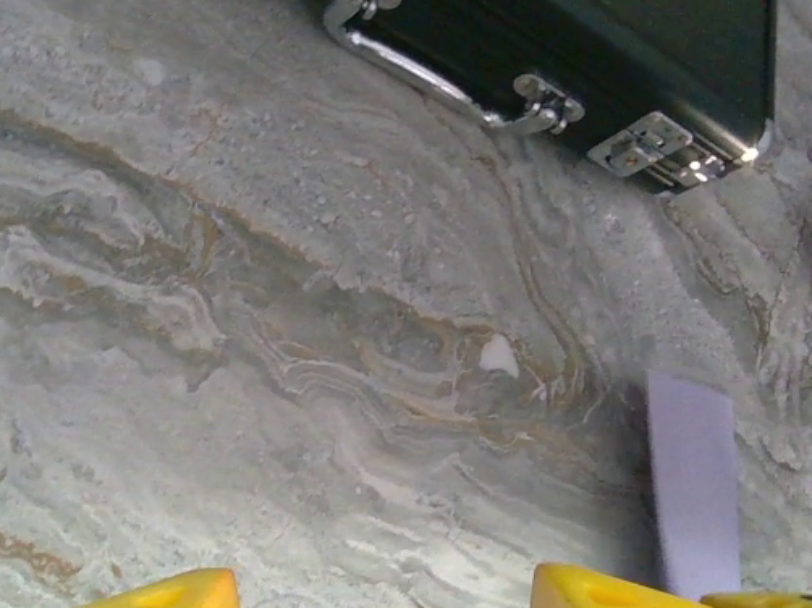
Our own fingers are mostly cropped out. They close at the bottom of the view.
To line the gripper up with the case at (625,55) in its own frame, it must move 7.4cm up.
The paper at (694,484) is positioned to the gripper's right.
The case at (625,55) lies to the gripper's right.
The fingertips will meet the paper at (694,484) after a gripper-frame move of 16.3cm right, 12.6cm down and 20.1cm forward.
